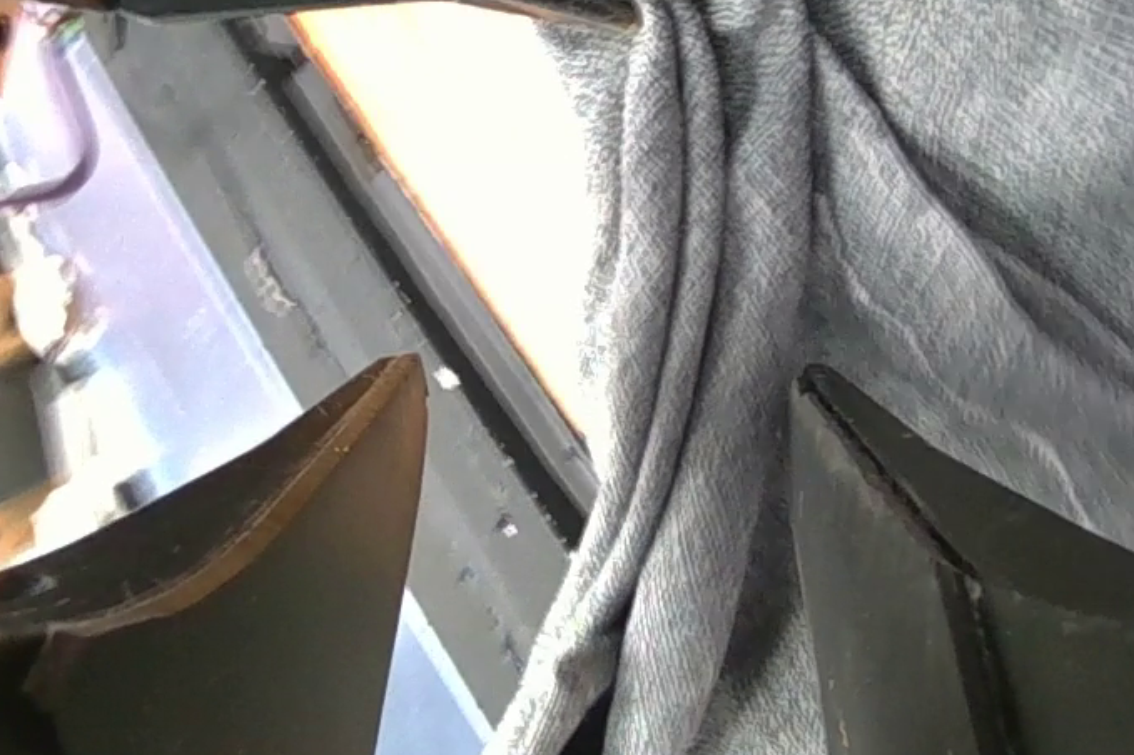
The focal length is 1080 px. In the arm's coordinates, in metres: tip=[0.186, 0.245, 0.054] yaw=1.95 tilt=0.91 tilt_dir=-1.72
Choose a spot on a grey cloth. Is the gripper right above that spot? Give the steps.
Grey cloth: at (1133, 112)
Where the gripper would land: (617, 368)
Offset right in the picture: about 0.049 m
Offset up in the picture: about 0.043 m
Picture right, in the arm's axes = (cos(yaw), sin(yaw)) = (cos(1.95), sin(1.95)) = (-0.370, 0.929)
Picture up, in the arm's axes = (-sin(yaw), cos(yaw)) = (-0.929, -0.370)
Move = offset right * picture right + offset up * picture up = 0.049 * (-0.370, 0.929) + 0.043 * (-0.929, -0.370) = (-0.058, 0.030) m
Target = tip + move = (0.186, 0.245) + (-0.058, 0.030) = (0.128, 0.275) m
Distance to move = sqrt((-0.058)^2 + 0.030^2) = 0.065 m
Lined up (within 0.02 m)? 0.065 >= 0.02, so no
